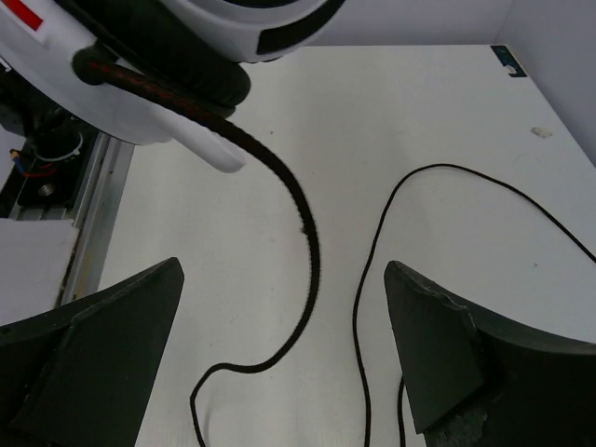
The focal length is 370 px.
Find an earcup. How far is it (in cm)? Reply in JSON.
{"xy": [142, 30], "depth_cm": 10.5}
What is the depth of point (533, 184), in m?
0.520
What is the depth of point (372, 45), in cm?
74.9
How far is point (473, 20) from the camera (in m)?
0.726
